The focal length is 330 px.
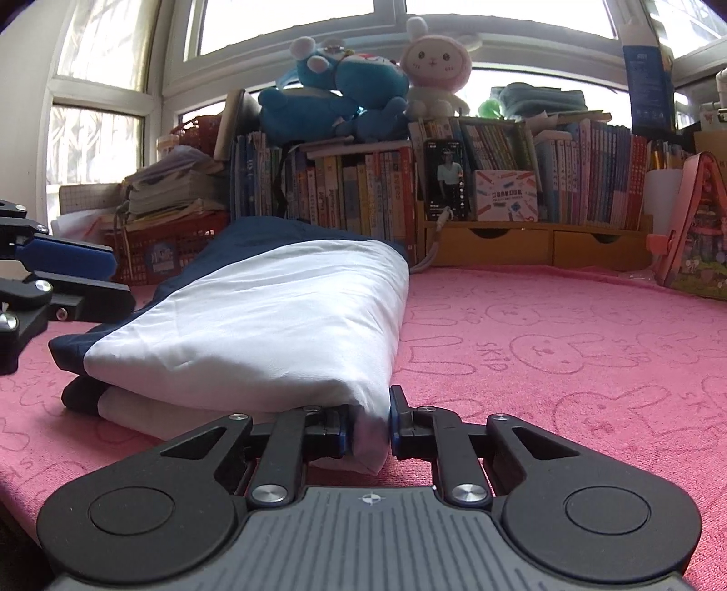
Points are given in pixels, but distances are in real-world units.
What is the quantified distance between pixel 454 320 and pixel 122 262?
74.0cm

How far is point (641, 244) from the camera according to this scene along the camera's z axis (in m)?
0.51

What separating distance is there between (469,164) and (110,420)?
667 mm

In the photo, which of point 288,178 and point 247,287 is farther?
point 288,178

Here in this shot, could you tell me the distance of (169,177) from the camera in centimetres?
55.6

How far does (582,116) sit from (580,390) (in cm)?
64.7

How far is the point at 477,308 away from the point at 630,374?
7.69 inches

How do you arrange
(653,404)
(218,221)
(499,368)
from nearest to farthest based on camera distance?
1. (653,404)
2. (499,368)
3. (218,221)

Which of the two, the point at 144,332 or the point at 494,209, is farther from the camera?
the point at 494,209

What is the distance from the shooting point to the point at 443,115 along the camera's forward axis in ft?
1.96

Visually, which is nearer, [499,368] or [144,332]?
[144,332]

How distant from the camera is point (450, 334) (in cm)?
29.2

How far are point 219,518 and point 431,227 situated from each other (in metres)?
0.58

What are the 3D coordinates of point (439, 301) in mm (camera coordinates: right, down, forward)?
(80, -13, 395)

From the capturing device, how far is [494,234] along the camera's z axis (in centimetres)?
56.8

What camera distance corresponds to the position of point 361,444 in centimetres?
11.2

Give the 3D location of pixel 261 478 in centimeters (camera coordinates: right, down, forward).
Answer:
(-2.2, 3.4, 6.1)

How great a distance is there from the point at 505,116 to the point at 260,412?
733 mm

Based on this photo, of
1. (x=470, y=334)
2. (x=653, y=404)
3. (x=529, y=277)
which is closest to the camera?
(x=653, y=404)

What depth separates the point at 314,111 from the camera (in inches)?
22.28

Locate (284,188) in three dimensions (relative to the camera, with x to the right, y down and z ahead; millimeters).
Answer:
(-166, -236, 606)

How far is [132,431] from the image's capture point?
14.8 centimetres

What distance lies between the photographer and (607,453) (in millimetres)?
124
